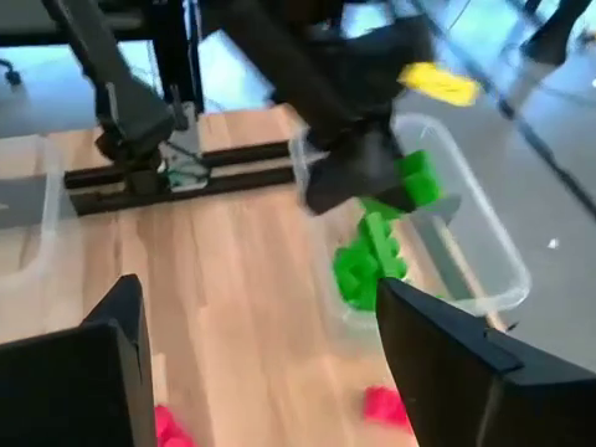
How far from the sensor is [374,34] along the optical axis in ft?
0.864

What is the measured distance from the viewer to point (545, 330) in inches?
56.33

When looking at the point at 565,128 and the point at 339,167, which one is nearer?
the point at 339,167

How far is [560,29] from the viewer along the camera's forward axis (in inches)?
91.50

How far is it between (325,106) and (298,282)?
11.48 inches

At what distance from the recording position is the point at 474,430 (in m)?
0.070

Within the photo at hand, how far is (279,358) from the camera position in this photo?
46.1 centimetres

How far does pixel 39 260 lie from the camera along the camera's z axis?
0.347 m

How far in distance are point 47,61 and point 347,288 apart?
2.332 m

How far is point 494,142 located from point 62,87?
216.5 cm

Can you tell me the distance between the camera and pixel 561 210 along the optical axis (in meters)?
1.776

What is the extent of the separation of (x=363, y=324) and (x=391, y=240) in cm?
21.9

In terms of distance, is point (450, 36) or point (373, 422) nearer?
point (373, 422)

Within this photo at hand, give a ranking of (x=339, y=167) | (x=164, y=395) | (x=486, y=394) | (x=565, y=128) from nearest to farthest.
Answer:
(x=486, y=394)
(x=339, y=167)
(x=164, y=395)
(x=565, y=128)

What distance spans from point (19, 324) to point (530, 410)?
0.544 m

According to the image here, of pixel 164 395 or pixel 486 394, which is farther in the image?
pixel 164 395

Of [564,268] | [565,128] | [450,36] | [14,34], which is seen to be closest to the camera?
[14,34]

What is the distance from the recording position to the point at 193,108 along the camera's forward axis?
674 mm

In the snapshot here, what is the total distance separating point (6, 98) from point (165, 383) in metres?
2.097

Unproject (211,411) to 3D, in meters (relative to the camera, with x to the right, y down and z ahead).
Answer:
(-0.092, 0.200, 0.421)

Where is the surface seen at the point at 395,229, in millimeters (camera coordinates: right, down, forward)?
(138, 8, 584)

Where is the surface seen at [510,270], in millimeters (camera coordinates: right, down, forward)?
(194, 43, 379)

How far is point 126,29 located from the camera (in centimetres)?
75.6
